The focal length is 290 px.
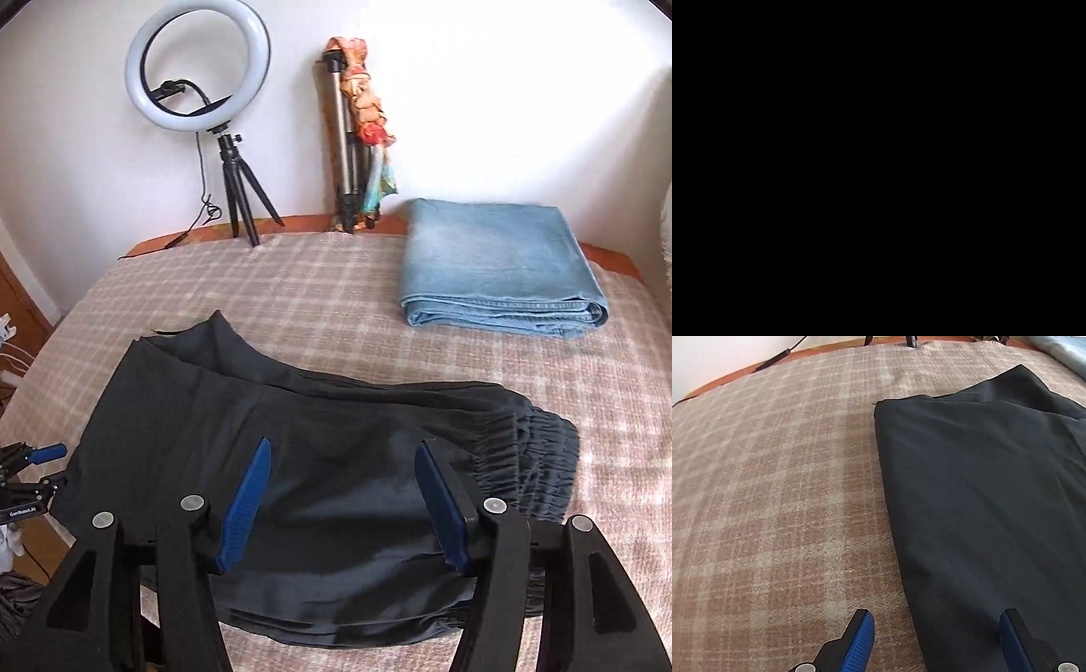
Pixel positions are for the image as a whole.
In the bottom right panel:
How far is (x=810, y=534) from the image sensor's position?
0.574ft

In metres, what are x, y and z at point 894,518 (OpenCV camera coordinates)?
(0.008, 0.008, 0.157)

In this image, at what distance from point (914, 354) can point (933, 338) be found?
13.6 cm

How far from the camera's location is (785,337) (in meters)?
0.493

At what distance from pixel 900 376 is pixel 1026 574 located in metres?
0.281

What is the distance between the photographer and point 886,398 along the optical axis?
28.6cm

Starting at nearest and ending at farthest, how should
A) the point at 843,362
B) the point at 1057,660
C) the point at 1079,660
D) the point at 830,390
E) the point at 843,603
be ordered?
the point at 1057,660 < the point at 1079,660 < the point at 843,603 < the point at 830,390 < the point at 843,362

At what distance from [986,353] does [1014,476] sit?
12.89 inches

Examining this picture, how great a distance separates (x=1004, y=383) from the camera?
245 millimetres

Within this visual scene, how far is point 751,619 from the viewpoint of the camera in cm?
14.0

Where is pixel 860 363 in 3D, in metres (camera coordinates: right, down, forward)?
(-0.034, -0.203, 0.376)

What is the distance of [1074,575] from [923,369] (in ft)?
1.016

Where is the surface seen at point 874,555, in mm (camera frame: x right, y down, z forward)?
(-3, 29, 158)

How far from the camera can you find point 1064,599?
11.8 cm

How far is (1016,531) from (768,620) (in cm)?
14.9

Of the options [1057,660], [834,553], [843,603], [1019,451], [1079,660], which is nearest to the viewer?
[1057,660]

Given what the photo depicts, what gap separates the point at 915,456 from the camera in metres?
0.187

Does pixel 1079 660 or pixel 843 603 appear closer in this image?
pixel 1079 660

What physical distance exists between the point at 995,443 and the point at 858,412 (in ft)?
0.448

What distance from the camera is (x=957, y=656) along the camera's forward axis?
104 mm

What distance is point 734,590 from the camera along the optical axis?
15.4 cm

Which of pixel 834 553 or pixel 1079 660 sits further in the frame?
pixel 834 553

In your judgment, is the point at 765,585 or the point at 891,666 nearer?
the point at 891,666
